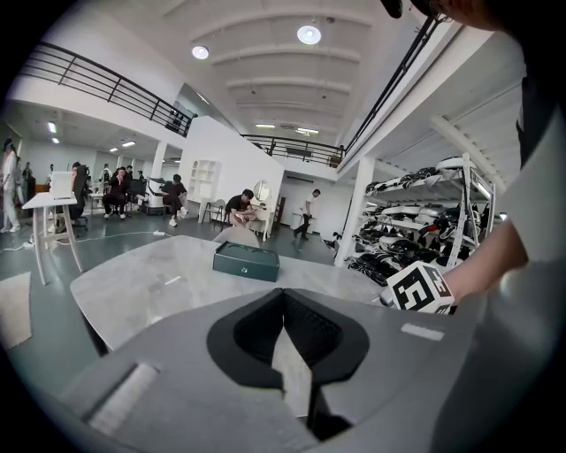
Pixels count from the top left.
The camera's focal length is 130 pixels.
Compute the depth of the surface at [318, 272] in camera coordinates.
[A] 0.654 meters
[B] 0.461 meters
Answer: [A] 0.654 meters
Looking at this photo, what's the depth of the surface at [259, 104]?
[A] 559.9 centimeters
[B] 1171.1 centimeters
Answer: [A] 559.9 centimeters
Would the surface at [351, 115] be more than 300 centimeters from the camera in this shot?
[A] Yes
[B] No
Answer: [A] Yes
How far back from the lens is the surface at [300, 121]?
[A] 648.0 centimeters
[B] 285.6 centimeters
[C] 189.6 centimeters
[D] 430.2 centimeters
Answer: [A] 648.0 centimeters
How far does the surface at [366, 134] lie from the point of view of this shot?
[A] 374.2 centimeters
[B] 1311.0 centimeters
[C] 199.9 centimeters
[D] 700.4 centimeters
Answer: [C] 199.9 centimeters
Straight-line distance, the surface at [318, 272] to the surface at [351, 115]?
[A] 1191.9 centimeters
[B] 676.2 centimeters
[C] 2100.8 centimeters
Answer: [B] 676.2 centimeters
